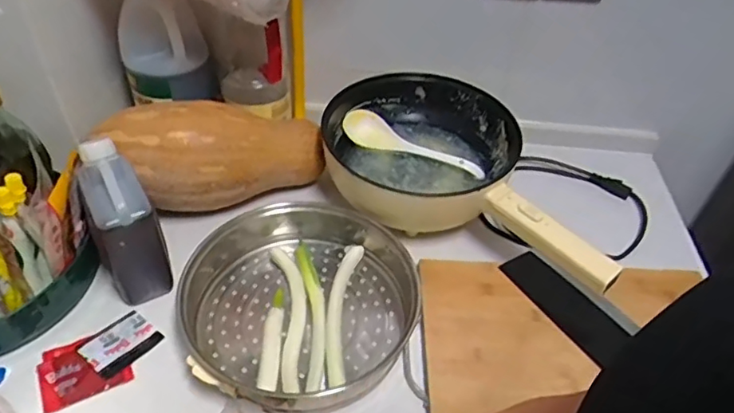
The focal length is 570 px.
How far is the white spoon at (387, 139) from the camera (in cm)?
84.6
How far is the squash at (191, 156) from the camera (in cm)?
77.8
